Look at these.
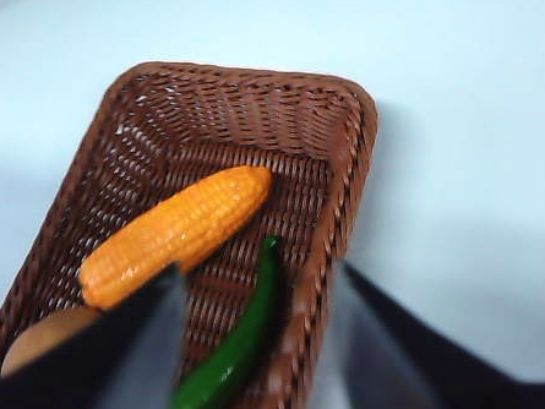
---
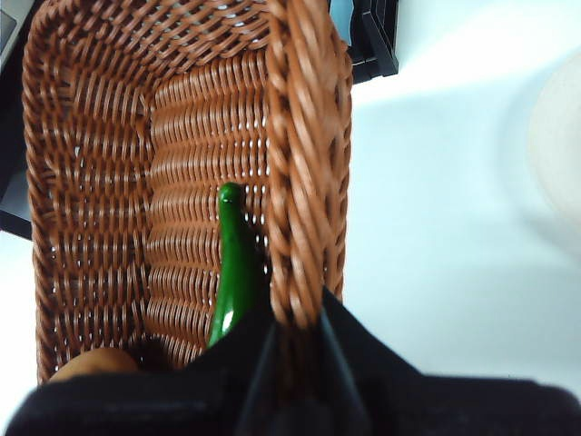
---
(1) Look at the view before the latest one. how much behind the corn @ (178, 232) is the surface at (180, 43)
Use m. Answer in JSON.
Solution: {"estimate_m": 0.141}
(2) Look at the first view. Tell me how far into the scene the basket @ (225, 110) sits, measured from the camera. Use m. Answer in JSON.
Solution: {"estimate_m": 0.380}
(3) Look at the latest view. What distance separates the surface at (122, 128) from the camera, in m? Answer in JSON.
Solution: {"estimate_m": 0.235}
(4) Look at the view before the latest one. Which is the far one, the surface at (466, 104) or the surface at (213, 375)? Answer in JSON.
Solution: {"estimate": "surface at (466, 104)"}
